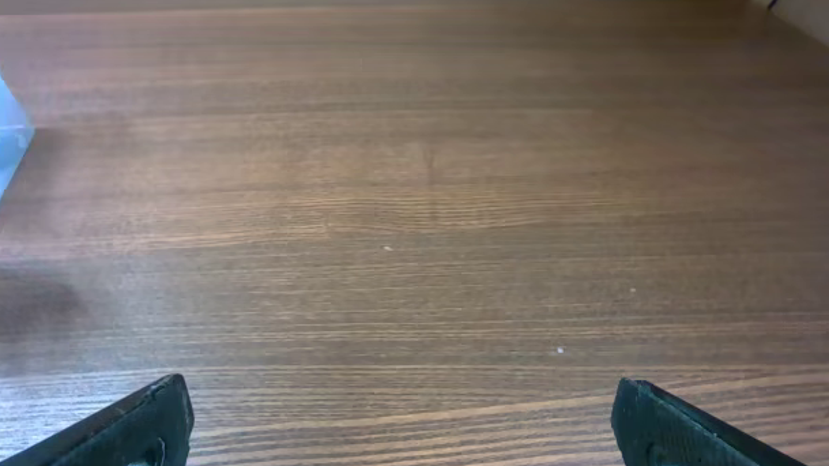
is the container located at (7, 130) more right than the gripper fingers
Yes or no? no
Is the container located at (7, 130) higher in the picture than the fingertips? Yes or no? yes
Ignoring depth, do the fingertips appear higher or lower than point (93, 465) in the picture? higher
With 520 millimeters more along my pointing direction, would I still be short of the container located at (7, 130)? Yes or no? no
